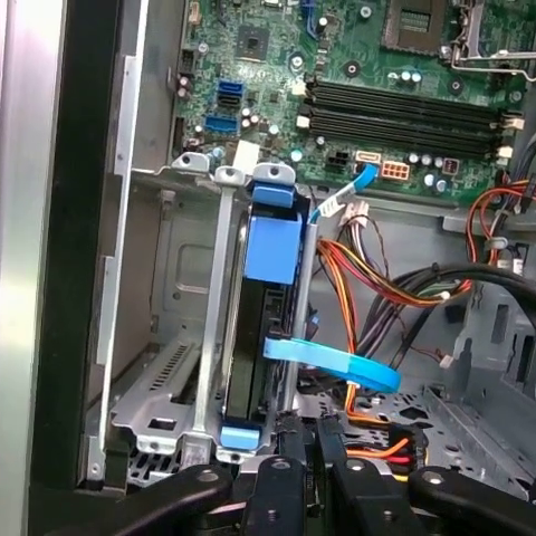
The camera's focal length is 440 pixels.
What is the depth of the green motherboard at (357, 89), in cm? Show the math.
Physical size ≈ 24.9 cm
Edge pixels: (179, 68), (519, 109)
Size in the image = √((519 − 179)² + (109 − 68)²) = 342 px
Depth = focal length × physical size ÷ size in the image = 440 × 24.9 ÷ 342 = 32.0 cm
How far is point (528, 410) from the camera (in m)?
0.27
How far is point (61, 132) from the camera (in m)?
0.17
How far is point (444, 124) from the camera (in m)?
0.32
